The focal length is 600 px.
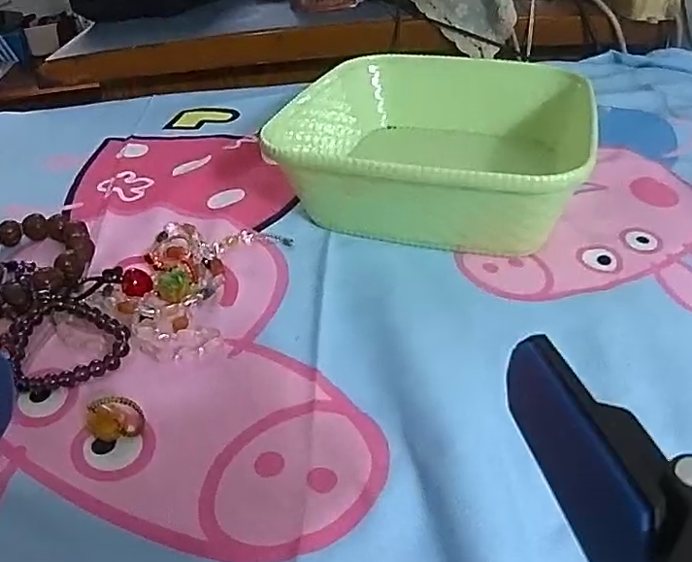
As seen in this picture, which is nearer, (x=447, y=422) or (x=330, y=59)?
(x=447, y=422)

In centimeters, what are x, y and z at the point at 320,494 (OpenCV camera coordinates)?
(-0.7, 7.4, 19.7)

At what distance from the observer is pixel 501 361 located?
0.24 meters

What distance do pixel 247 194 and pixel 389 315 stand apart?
0.450 feet

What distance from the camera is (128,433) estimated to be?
216 mm

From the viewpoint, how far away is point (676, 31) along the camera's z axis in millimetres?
502

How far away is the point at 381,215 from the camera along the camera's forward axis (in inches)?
11.54

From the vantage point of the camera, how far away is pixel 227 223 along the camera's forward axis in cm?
33.0

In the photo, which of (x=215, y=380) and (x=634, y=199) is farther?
(x=634, y=199)

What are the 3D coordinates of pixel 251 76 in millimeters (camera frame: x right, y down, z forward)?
(-92, -204, 566)

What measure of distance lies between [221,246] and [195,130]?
0.18 metres

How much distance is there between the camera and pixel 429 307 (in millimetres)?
268

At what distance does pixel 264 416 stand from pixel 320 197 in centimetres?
12.3

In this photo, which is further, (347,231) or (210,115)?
(210,115)

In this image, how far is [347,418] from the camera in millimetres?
222

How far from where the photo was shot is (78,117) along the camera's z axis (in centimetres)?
49.0

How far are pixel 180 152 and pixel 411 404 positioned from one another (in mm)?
278

